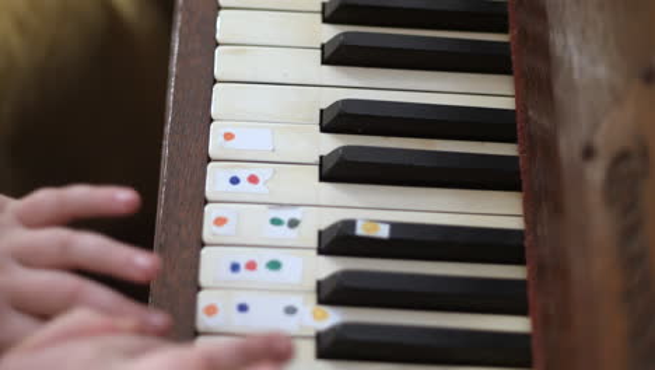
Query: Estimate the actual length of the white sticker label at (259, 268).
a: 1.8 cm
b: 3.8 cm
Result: b
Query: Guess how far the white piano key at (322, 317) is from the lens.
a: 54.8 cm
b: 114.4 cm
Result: a
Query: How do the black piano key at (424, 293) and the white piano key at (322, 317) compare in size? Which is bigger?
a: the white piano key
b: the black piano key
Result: a
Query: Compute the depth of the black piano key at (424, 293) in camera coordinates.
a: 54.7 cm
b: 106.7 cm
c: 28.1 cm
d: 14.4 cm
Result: a
